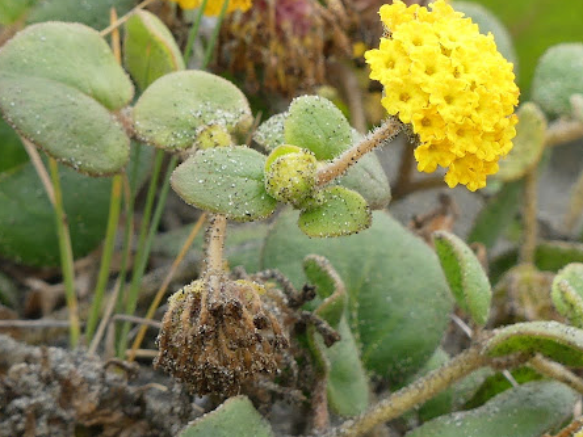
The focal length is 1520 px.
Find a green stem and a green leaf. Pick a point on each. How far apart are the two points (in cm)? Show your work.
Green stem: at (64, 255), depth ≈ 33.7 cm
Green leaf: at (374, 288), depth ≈ 33.2 cm
Gap in the image plane ≈ 6.8 cm
Depth gap = 33.7 - 33.2 = 0.5 cm
Total distance = √(gap in the image plane² + depth gap²) = √(6.8² + 0.5²) = 6.8 cm
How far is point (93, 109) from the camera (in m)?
0.306
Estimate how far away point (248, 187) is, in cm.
28.5
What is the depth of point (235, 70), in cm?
36.1
